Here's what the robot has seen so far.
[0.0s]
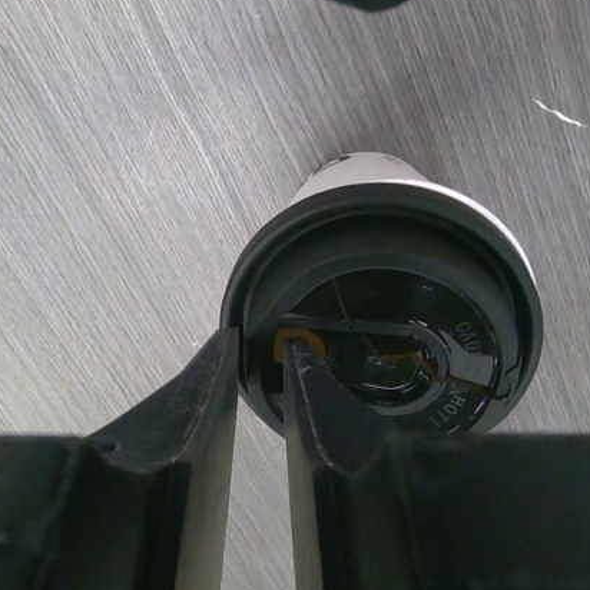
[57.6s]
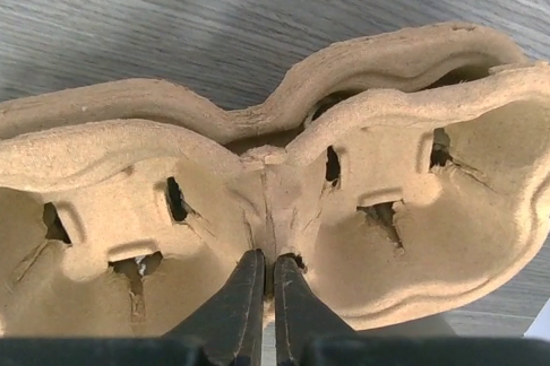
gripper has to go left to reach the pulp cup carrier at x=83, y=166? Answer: Yes.
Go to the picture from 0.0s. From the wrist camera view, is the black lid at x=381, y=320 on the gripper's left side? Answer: No.
